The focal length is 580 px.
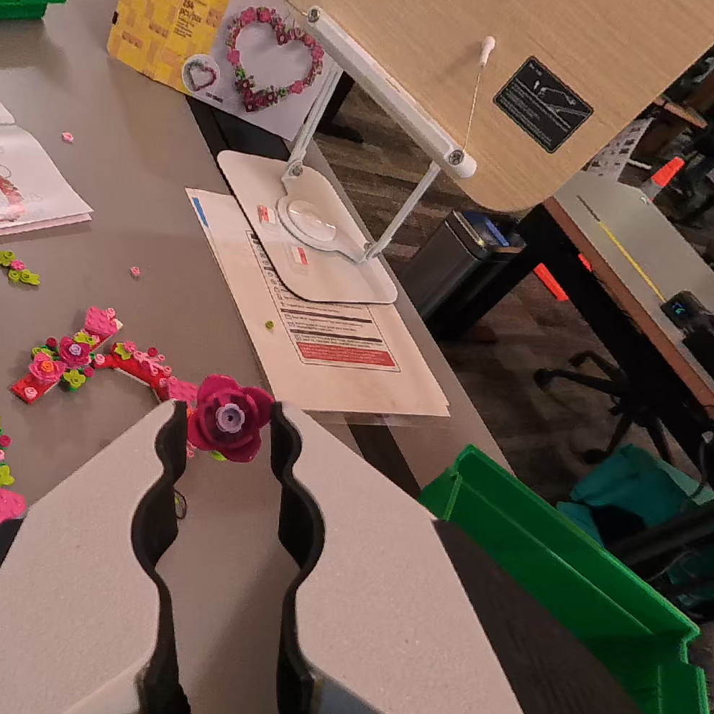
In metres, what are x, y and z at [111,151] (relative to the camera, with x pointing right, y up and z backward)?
(-0.249, 0.199, -0.579)

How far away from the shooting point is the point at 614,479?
214.0 centimetres

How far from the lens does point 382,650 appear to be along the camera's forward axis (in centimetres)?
7.0

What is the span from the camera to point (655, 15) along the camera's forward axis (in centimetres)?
53.8

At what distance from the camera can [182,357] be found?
1.502 feet

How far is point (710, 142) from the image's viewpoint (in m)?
5.751

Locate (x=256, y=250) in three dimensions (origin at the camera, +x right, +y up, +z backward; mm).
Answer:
(-111, 102, -614)

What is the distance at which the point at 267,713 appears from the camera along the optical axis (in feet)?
1.023

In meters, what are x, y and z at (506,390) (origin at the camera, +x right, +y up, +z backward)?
(0.528, -0.165, -2.397)

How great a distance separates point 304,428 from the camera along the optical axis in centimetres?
11.9

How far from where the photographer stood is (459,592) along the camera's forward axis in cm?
8.2

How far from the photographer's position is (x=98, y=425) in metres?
0.370
